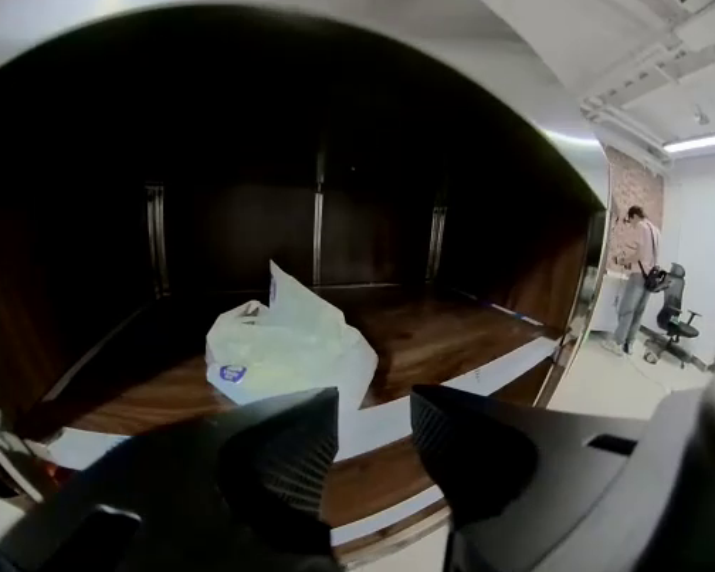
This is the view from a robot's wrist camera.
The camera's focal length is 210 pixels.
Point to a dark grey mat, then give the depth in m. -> not in view
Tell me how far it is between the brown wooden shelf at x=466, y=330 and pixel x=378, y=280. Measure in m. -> 0.278 meters
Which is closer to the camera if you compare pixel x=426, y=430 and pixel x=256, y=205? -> pixel x=426, y=430
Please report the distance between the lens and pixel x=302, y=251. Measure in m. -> 0.461 meters
